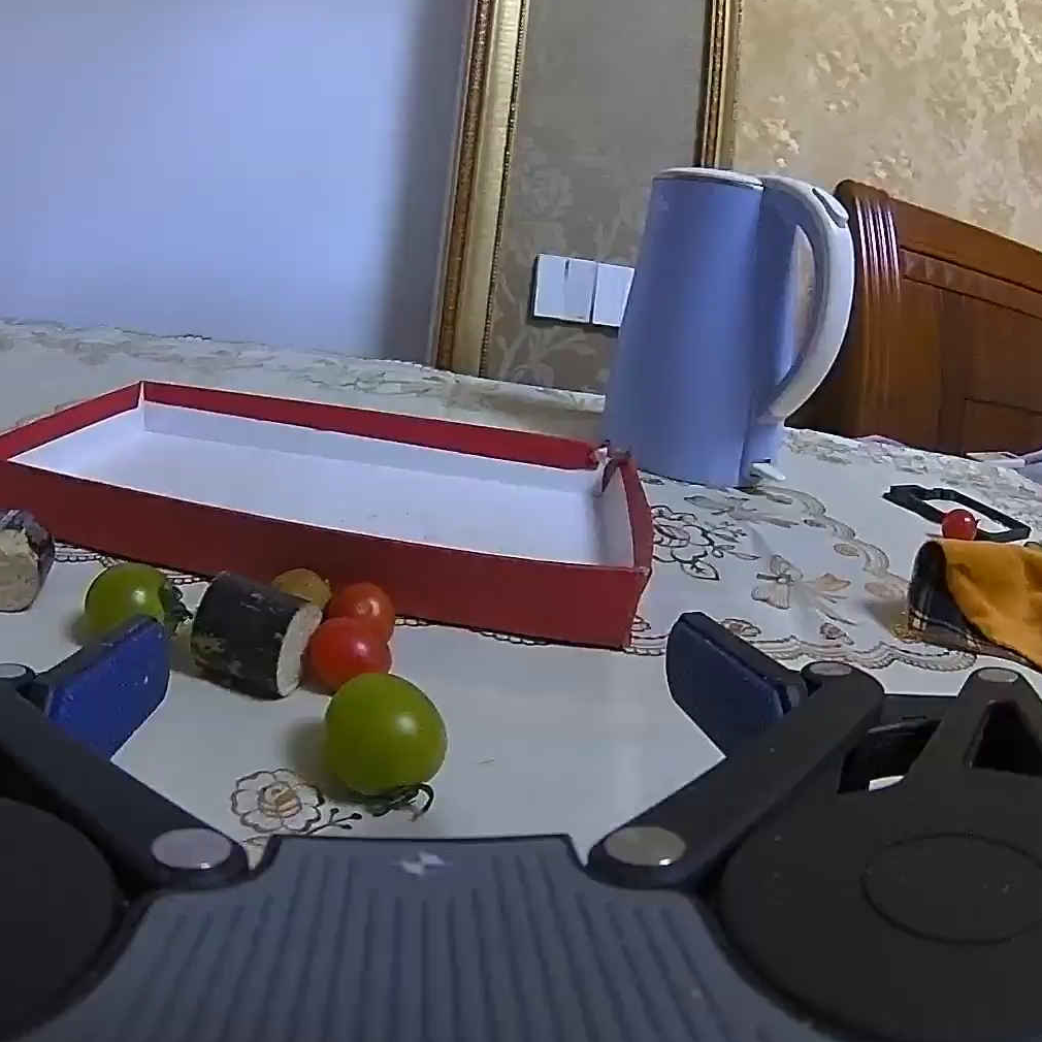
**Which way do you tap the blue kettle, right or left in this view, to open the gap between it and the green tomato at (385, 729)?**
right

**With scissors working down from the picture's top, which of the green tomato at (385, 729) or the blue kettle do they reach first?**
the blue kettle

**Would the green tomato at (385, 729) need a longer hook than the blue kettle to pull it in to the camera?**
no

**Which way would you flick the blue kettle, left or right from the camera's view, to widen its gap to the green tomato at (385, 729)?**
right

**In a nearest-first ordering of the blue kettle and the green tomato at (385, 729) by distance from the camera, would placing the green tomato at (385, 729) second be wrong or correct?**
wrong

